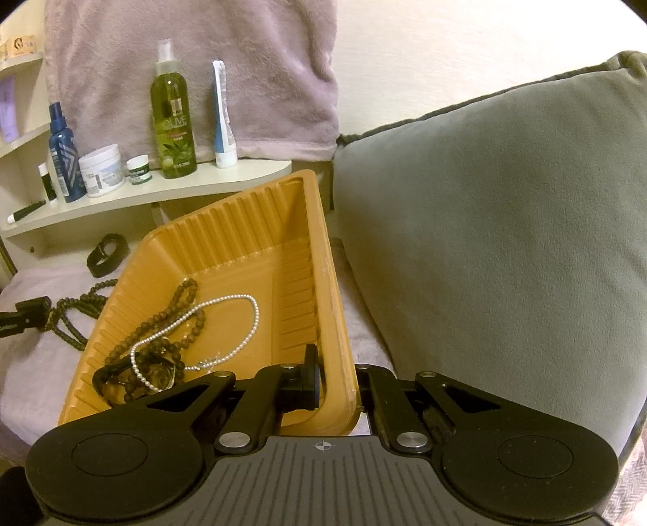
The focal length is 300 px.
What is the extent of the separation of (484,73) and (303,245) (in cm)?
40.6

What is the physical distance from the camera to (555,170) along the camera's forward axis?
0.121m

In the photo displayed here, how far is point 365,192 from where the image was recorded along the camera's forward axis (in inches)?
10.36

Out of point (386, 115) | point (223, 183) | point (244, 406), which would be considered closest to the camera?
point (244, 406)

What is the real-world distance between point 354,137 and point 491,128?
0.218 meters

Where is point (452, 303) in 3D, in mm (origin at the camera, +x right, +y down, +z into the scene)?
(85, 16, 181)

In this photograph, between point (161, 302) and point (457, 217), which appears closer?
point (457, 217)

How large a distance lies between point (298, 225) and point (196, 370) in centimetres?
17.4

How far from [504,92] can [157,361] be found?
34.0 centimetres

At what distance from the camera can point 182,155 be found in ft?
1.020

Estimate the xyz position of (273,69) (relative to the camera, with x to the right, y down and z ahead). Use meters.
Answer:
(-0.057, -0.250, 0.291)

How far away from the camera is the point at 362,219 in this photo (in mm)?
267

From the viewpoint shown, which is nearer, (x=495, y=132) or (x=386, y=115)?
(x=495, y=132)

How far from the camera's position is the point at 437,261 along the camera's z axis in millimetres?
190

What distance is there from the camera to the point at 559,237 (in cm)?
12.3

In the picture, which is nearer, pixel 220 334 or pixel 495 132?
pixel 495 132

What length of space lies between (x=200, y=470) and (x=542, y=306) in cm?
17.2

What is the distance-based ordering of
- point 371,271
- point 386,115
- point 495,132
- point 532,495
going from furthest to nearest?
point 386,115
point 371,271
point 495,132
point 532,495

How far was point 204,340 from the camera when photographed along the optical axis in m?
0.236

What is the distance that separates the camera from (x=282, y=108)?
12.90 inches

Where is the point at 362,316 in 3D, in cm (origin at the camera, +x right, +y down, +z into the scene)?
(3.9, 3.4, 27.7)

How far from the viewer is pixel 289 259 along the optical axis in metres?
0.289

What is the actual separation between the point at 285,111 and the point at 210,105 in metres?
0.095
